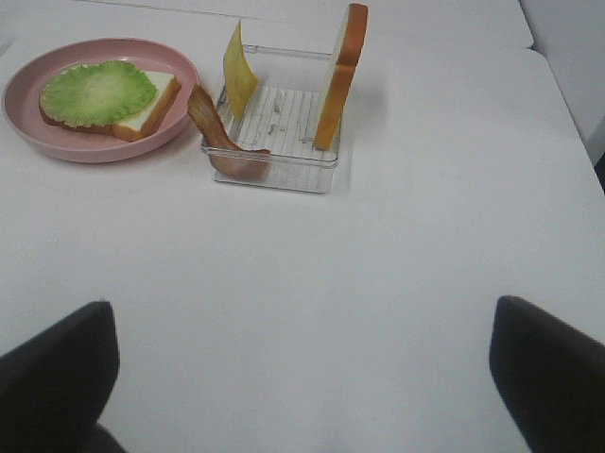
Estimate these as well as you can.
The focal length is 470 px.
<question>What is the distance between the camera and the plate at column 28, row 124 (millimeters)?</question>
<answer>Approx. 505 millimeters</answer>
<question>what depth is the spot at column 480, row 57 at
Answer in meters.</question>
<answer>Approx. 0.660 meters</answer>
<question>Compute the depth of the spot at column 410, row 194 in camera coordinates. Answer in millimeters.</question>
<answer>Approx. 484 millimeters</answer>
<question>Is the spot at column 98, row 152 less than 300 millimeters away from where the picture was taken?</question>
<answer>No</answer>
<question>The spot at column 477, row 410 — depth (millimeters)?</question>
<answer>Approx. 347 millimeters</answer>
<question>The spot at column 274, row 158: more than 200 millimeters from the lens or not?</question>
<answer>Yes</answer>
